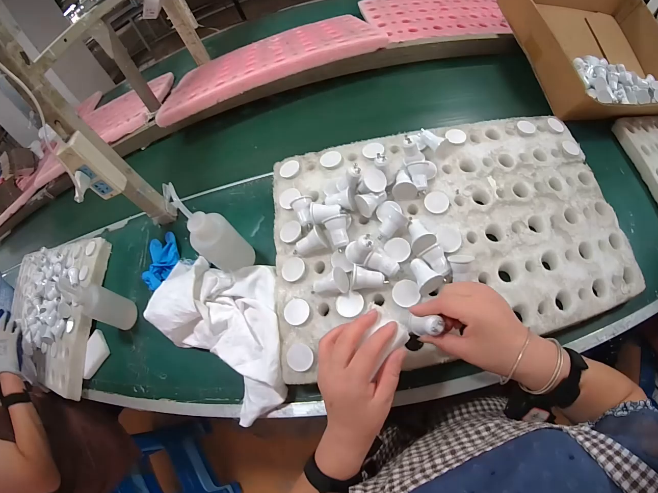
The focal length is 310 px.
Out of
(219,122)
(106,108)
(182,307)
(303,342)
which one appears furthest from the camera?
(106,108)

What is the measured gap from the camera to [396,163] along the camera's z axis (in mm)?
462

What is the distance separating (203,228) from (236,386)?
232 mm

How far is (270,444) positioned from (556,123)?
1163 millimetres

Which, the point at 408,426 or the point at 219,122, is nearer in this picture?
the point at 408,426

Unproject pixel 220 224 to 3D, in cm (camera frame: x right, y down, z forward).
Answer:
(-14.8, -2.9, 40.7)

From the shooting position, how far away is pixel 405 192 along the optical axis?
434 mm

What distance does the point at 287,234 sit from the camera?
0.450 m

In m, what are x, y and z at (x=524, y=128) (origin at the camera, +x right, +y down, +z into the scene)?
(0.341, -0.205, 0.438)

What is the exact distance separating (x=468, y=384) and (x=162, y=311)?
44.8cm

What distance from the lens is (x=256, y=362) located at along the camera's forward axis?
15.80 inches

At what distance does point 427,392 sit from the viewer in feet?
1.167

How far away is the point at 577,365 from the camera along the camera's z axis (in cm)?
23.6

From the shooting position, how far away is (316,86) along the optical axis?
0.682 meters

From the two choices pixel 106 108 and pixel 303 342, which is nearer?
pixel 303 342

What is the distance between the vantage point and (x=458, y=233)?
1.270 feet

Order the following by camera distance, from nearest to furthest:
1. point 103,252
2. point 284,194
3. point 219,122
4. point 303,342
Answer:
point 303,342 → point 284,194 → point 103,252 → point 219,122

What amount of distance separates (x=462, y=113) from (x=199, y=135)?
24.15 inches

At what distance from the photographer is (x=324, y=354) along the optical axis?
30.8 centimetres

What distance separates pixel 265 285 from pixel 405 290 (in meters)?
0.196

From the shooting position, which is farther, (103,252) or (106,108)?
(106,108)

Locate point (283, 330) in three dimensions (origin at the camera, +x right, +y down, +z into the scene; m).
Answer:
(-0.060, 0.110, 0.398)

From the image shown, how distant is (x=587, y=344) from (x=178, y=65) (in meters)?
1.367
